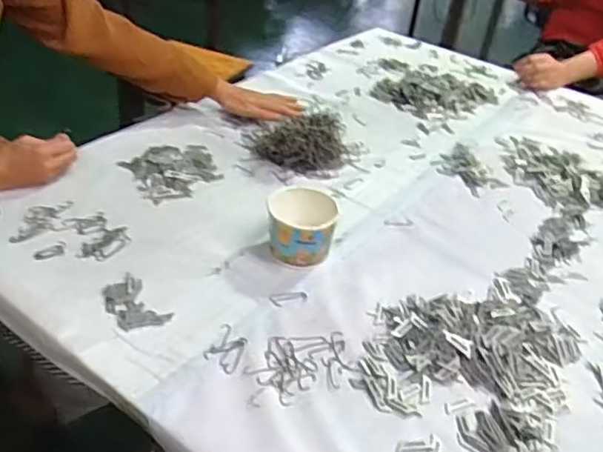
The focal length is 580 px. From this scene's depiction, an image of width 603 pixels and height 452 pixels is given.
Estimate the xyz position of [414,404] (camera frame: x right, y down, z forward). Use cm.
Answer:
(11.8, 18.5, 60.6)

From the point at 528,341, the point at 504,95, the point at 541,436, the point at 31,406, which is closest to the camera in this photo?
the point at 541,436

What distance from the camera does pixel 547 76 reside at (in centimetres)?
129.8

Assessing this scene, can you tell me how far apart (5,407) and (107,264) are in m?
0.609

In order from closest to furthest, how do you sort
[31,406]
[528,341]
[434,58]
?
[528,341] → [31,406] → [434,58]

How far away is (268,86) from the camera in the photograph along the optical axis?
1228mm

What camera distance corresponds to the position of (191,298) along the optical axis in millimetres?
697

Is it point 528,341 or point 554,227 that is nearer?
point 528,341

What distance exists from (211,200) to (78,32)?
1.126 ft

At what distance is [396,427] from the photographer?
1.914 feet

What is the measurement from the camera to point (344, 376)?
0.628 metres

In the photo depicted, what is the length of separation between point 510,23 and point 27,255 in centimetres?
185.3

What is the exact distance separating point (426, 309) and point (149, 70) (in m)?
0.612

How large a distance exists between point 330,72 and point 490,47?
1.266m

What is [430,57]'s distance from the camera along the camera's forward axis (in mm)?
1425

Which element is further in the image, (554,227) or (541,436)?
(554,227)

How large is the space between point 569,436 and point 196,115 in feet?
2.570

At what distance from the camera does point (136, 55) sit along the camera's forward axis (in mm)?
963

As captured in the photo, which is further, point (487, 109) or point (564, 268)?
point (487, 109)

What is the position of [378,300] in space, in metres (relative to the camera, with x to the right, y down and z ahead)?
(0.096, 0.093, 0.726)

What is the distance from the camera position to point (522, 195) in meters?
0.960

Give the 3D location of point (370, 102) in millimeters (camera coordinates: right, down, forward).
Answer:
(140, -249, 1174)

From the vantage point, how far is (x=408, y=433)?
579 mm
